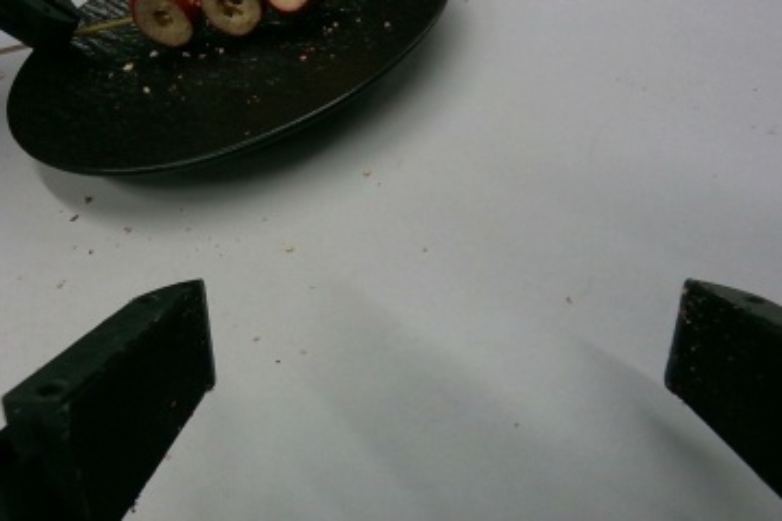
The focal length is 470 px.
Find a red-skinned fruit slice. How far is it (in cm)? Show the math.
Location: (170, 33)
Edges: (135, 23), (194, 23)
Span in pixels = 194 - 135 = 59 px
Actual span ≈ 2.7 cm
Depth = focal length × actual span / span in pixels = 470 × 2.7 / 59 = 21.5 cm
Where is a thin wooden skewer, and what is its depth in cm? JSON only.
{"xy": [105, 27], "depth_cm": 24.8}
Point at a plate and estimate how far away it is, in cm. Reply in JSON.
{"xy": [129, 107], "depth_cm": 20.6}
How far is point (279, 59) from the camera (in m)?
0.209
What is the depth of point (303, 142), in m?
0.186
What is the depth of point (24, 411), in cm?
5.4
